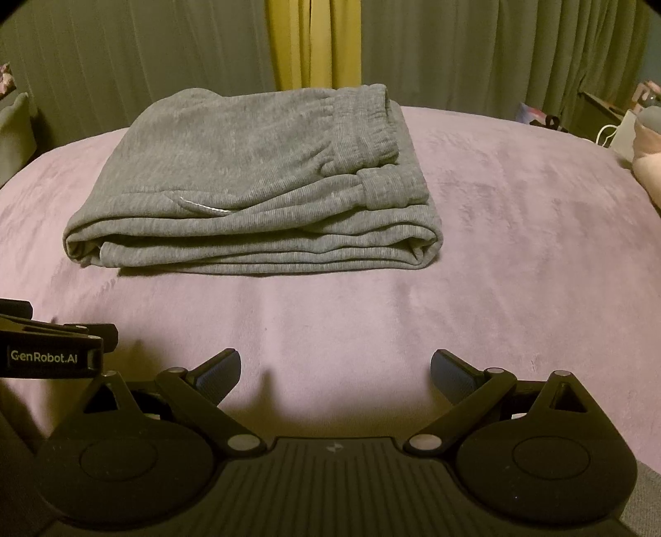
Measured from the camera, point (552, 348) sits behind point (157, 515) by fourteen centimetres.
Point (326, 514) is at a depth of four centimetres.
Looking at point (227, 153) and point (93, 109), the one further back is point (93, 109).
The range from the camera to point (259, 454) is six centimetres.
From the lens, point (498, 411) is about seven centimetres away.
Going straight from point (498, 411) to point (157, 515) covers eight centimetres.
